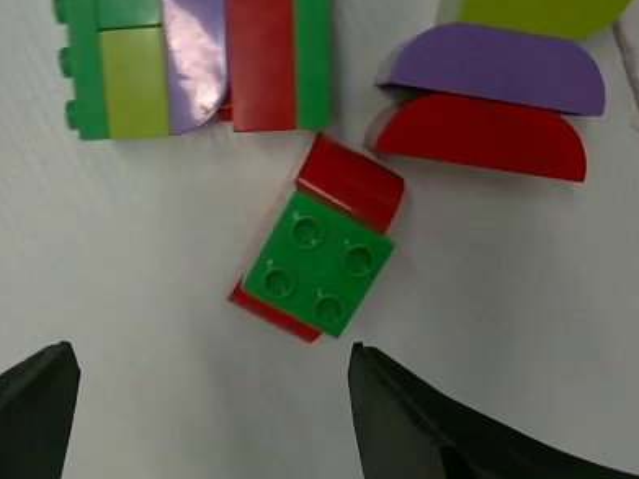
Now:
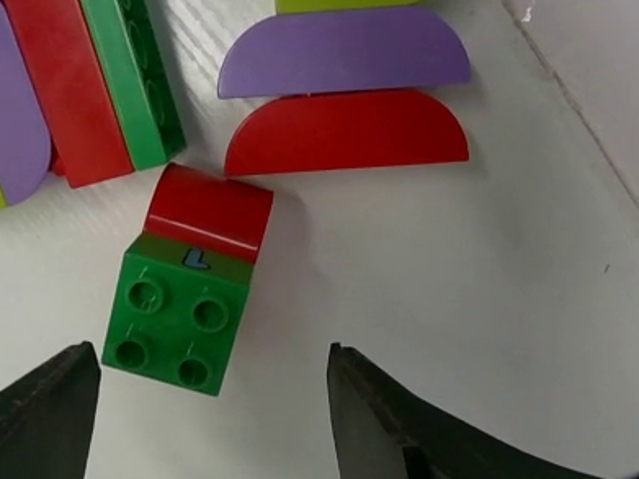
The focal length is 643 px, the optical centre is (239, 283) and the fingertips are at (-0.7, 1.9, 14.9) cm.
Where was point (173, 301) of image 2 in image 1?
[326, 243]
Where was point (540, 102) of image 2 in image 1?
[632, 151]
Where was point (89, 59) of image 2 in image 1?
[284, 21]
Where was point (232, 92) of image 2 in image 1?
[397, 79]
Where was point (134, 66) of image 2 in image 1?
[324, 36]
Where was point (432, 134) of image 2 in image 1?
[559, 154]
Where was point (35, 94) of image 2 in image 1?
[225, 41]
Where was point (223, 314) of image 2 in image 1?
[370, 262]
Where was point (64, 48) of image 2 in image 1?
[265, 6]
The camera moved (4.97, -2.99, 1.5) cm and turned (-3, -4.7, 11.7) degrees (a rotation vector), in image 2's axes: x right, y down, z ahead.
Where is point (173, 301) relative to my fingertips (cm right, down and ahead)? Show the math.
Same point in image 1: (326, 243)
Lens distortion: small
Corrected for the turn = (326, 243) rotated by (3, 4.7, -11.7) degrees = (367, 186)
Disparity in x = 367 − 173 = 194 px
Pixels from centre = 367 − 239 = 128 px
Depth = (focal length × move right − pixels from centre × move ahead) / disparity = (643 × 4.97 − 128 × 1.5) / 194 = (3195.71 − 192) / 194 = 3003.71 / 194 = 15.5 cm
Right of the camera = (x − centre x) × depth / focal length = (173 − 239) × 15.5 / 643 = -1.6 cm
Down from the camera = (y − centre y) × depth / focal length = (301 − 283) × 15.5 / 643 = 0.4 cm
From the fingertips = (right, down, depth) − fingertips = (-1.6, 0.4, 15.5) − (-0.7, 1.9, 14.9) = (-0.9, -1.5, 0.6) cm
Would closing now pinch that exact spot? maybe
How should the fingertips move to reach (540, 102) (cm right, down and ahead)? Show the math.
Same point in image 1: (632, 151)
Lens distortion: small
Corrected for the turn = (632, 151) rotated by (3, 4.7, -11.7) degrees = (673, 19)
Disparity in x = 673 − 540 = 133 px
Pixels from centre = 673 − 239 = 434 px
Depth = (focal length × move right − pixels from centre × move ahead) / disparity = (643 × 4.97 − 434 × 1.5) / 133 = (3195.71 − 651) / 133 = 2544.71 / 133 = 19.1 cm
Right of the camera = (x − centre x) × depth / focal length = (540 − 239) × 19.1 / 643 = 8.9 cm
Down from the camera = (y − centre y) × depth / focal length = (102 − 283) × 19.1 / 643 = -5.4 cm
From the fingertips = (right, down, depth) − fingertips = (8.9, -5.4, 19.1) − (-0.7, 1.9, 14.9) = (9.6, -7.3, 4.2) cm
Would closing now pinch that exact spot? no
